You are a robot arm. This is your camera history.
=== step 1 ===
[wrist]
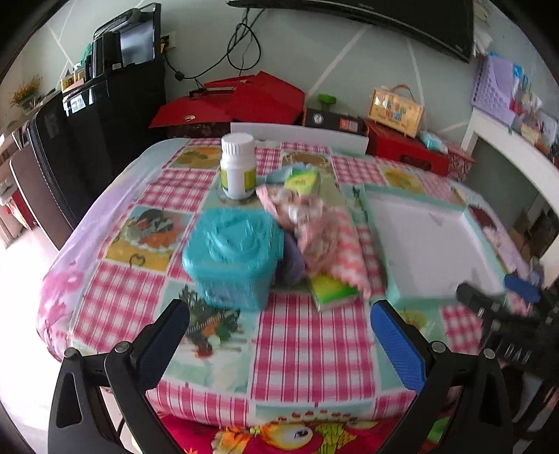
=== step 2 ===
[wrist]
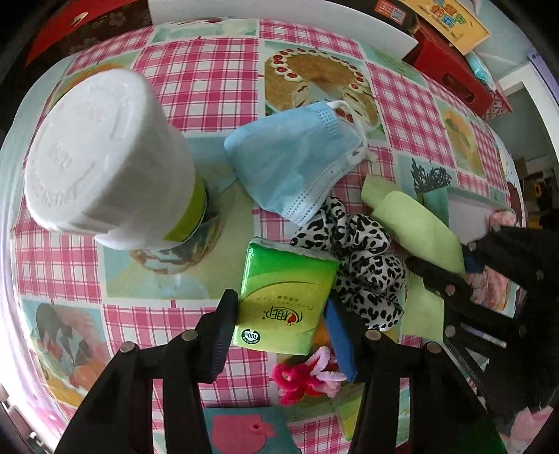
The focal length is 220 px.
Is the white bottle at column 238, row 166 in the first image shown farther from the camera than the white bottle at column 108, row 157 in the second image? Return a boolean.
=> true
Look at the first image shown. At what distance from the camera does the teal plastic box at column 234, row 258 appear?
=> 16.5 cm
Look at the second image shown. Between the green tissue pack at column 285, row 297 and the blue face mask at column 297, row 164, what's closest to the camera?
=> the green tissue pack
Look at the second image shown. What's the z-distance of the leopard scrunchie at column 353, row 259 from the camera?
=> 12.8 cm
